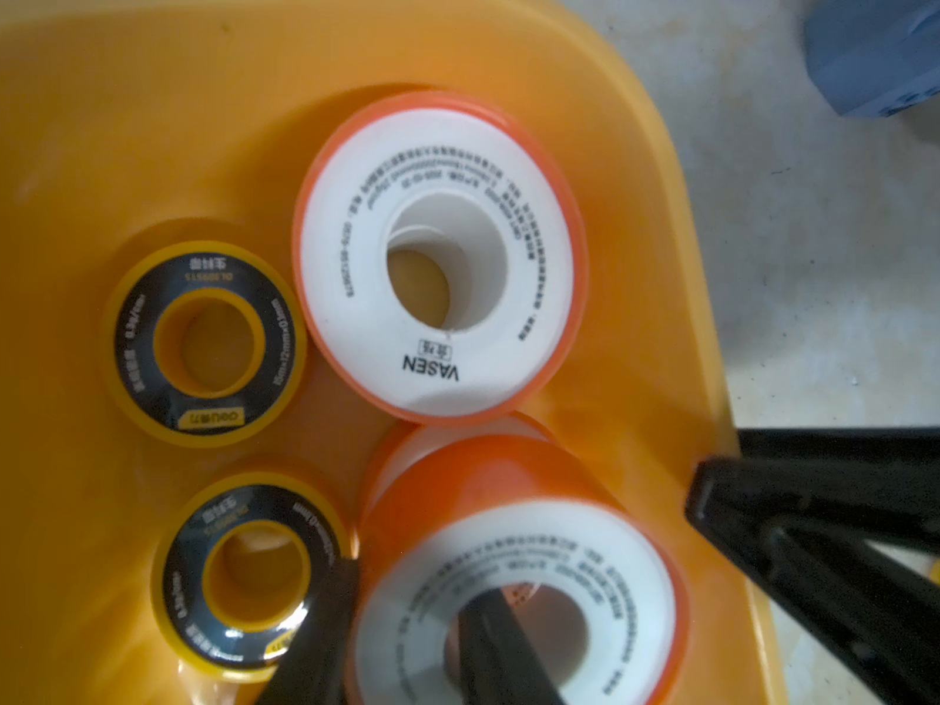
Q: From the camera's view, does putting your hand on the left side of the yellow sealing-tape roll @ (200, 395) and pushing move the yellow sealing-tape roll @ (200, 395) toward the orange-rimmed roll @ (497, 515)?
A: Yes
Q: Suppose the yellow sealing-tape roll @ (200, 395) is dragged straight away from the white sealing tape roll @ (430, 180). Which way does it move in the camera's view, left or right?
A: Left
Q: To bring the camera into contact with one of the orange-rimmed roll @ (497, 515) or the yellow sealing-tape roll @ (200, 395), which needs more travel?
A: The yellow sealing-tape roll
